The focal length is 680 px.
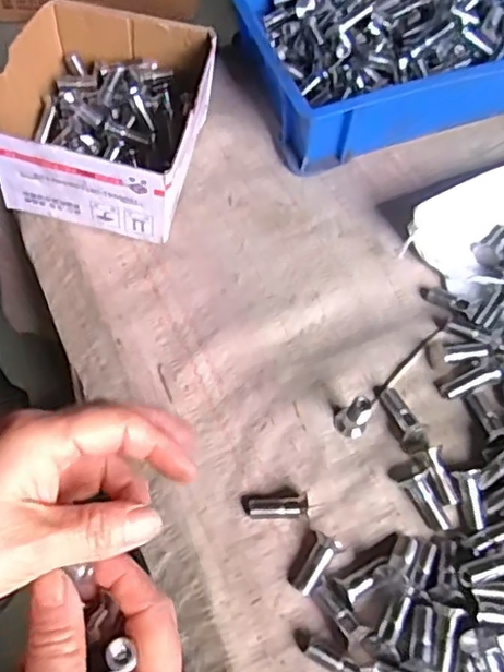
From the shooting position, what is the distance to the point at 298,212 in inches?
20.68

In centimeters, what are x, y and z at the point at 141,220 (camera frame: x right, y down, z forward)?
(-7.9, -8.2, 47.3)

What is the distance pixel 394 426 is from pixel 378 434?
1.2 cm

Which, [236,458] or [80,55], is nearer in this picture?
[236,458]

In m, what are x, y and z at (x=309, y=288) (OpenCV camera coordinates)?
(0.040, -0.035, 0.496)

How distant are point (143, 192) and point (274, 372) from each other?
0.150 metres

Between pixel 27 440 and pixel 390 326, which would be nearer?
pixel 27 440

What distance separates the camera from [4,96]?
471 mm

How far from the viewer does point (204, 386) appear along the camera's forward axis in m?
0.452

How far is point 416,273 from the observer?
0.515 m

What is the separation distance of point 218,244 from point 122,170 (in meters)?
0.103

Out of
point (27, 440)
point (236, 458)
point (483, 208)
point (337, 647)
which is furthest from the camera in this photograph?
point (483, 208)

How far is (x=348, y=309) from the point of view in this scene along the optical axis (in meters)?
0.496

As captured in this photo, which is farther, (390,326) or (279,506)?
(390,326)

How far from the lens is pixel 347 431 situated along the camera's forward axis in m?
0.450

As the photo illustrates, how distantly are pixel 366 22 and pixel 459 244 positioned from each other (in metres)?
0.198

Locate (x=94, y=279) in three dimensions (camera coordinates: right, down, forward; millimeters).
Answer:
(-114, -41, 476)

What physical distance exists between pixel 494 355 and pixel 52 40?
400mm

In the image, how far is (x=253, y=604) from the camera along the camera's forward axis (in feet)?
1.298

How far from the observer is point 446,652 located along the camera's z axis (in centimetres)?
38.8

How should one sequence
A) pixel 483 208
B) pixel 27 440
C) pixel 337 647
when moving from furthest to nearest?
pixel 483 208 > pixel 337 647 > pixel 27 440

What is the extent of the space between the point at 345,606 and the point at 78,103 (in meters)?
0.390

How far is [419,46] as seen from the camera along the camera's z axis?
53.8 centimetres
